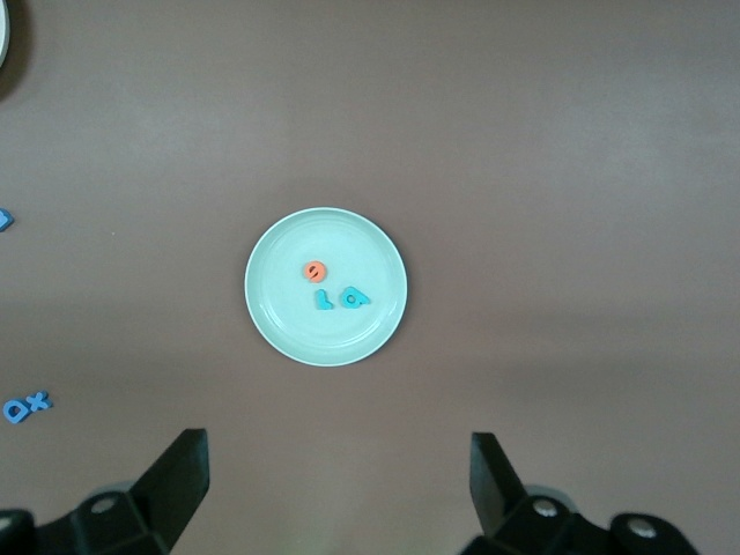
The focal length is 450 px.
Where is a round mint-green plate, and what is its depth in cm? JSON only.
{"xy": [289, 305], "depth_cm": 56.8}
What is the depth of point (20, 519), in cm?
12.1
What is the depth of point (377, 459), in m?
0.61
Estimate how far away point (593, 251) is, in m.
0.56
